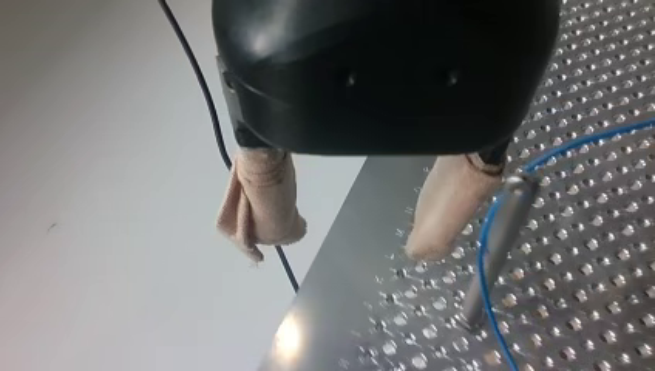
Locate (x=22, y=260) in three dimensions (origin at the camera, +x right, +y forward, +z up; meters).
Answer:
(-0.784, 1.189, -0.153)

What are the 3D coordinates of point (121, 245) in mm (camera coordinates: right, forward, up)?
(-535, 1191, -114)

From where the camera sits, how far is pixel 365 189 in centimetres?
36.8

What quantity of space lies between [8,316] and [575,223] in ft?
4.082

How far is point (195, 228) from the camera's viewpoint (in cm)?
121.2

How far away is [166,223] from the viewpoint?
3.999 ft

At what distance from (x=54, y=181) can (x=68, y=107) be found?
10.74 inches

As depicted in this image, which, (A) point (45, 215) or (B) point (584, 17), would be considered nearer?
(B) point (584, 17)

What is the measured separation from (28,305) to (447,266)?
115.0 cm

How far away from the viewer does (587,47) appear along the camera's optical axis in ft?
1.377

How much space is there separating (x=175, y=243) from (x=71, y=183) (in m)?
0.375

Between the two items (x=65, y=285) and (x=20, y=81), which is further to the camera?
(x=20, y=81)

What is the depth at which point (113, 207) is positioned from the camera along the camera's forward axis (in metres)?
1.248

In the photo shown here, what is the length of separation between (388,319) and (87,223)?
1.140 metres

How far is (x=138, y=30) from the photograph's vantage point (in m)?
1.583

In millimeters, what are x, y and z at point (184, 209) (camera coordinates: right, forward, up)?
(-391, 1240, -25)

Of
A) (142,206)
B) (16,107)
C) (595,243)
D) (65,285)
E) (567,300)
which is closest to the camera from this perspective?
(567,300)

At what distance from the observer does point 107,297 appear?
1.120m

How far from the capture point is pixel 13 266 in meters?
1.180

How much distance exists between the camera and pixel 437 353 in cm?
29.9

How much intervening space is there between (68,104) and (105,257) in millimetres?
575

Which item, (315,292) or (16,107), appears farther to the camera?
(16,107)

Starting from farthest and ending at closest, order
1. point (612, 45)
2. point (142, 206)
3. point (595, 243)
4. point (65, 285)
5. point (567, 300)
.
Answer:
point (142, 206) > point (65, 285) > point (612, 45) > point (595, 243) > point (567, 300)
